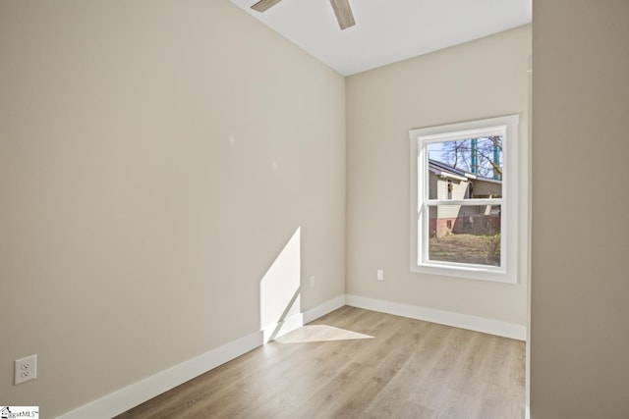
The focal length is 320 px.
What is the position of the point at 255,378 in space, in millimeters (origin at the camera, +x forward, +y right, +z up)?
(2342, -434, -1235)

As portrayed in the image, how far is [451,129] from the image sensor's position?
3385 millimetres

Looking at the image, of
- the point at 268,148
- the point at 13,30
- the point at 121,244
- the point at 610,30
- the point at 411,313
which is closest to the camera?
the point at 610,30

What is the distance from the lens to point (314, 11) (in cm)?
278

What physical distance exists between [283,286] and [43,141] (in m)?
2.19

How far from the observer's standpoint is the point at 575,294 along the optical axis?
1.10 m

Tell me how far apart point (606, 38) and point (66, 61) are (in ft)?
7.91

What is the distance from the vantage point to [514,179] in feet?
10.00

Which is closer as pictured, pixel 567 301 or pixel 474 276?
pixel 567 301

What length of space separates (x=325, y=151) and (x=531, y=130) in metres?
2.74

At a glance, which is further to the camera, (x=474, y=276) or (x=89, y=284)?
(x=474, y=276)

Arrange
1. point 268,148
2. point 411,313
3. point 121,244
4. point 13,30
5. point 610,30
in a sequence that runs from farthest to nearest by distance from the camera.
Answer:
point 411,313, point 268,148, point 121,244, point 13,30, point 610,30

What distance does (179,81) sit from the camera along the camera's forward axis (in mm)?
2287

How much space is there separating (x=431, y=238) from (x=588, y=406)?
261 cm

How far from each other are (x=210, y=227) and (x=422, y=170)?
7.86ft

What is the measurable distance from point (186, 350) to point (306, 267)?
151 centimetres

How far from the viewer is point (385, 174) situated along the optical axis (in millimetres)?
3832

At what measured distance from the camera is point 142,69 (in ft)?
6.80

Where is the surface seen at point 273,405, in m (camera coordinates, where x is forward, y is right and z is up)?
(2.02, -0.26, -1.24)

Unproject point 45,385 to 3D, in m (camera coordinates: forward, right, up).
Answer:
(1.67, -1.40, -0.91)

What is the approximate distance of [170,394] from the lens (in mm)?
2131

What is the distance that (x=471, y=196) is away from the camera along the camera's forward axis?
3.42 meters

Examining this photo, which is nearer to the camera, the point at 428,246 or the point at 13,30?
the point at 13,30
